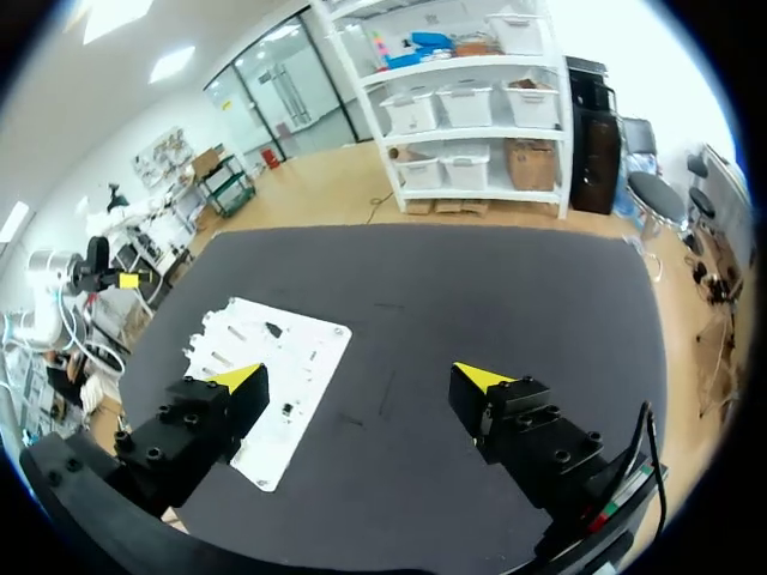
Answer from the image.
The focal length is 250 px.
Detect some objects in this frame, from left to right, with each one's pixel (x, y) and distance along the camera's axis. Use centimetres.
- cardboard box: [205, 163], 243.5 cm
- red object: [270, 157], 315.1 cm
- white plastic board: [301, 355], 33.9 cm
- white plastic bin: [410, 112], 110.4 cm
- cardboard box: [416, 207], 158.3 cm
- white plastic bin: [420, 168], 137.0 cm
- cardboard box: [442, 206], 150.2 cm
- white plastic bin: [466, 103], 96.1 cm
- white plastic bin: [466, 165], 122.3 cm
- cardboard box: [531, 164], 105.5 cm
- white plastic bin: [533, 108], 79.6 cm

